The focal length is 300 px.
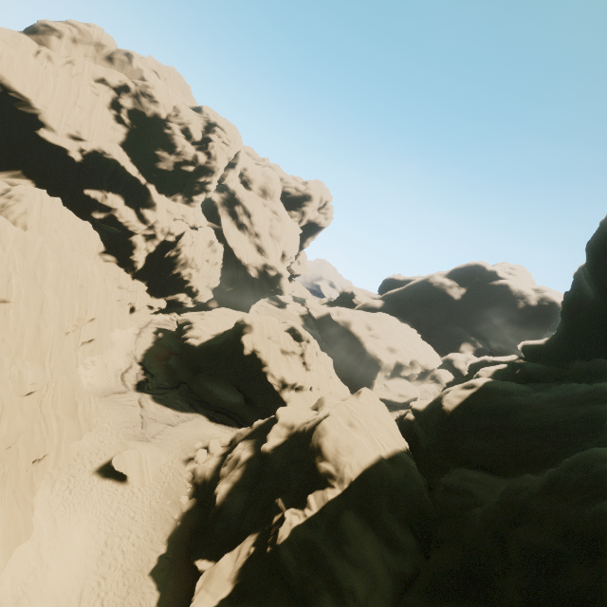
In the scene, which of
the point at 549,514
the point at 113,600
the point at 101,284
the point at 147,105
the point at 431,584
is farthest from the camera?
the point at 147,105

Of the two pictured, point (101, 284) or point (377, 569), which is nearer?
point (377, 569)

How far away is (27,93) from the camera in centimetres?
3944

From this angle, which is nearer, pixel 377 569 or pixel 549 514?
pixel 549 514

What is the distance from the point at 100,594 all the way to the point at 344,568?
1361 centimetres

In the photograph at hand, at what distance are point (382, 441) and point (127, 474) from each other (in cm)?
1982

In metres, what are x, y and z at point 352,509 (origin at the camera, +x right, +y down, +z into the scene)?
(3.07, 12.97, 19.08)

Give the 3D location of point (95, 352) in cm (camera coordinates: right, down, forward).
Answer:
(-2480, 582, 3616)

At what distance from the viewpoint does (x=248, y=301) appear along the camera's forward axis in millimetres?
76688

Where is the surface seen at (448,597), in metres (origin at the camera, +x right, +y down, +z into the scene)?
(7.21, 14.64, 15.13)

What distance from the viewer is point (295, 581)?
15.8m

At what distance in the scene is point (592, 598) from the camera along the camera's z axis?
882 centimetres

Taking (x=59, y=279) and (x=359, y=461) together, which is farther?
(x=59, y=279)

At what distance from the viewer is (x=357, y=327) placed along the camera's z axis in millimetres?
75000

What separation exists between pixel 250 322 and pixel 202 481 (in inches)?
734

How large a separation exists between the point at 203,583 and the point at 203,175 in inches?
2222

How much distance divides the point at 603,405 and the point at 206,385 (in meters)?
37.7

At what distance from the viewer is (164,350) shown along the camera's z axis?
4394cm

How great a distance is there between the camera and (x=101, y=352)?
37094 mm

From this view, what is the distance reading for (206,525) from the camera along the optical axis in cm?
2091

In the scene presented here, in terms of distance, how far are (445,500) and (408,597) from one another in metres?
6.05

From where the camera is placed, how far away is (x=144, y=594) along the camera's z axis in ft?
57.0

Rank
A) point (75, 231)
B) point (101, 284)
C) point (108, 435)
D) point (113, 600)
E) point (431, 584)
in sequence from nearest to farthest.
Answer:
point (431, 584) < point (113, 600) < point (108, 435) < point (101, 284) < point (75, 231)
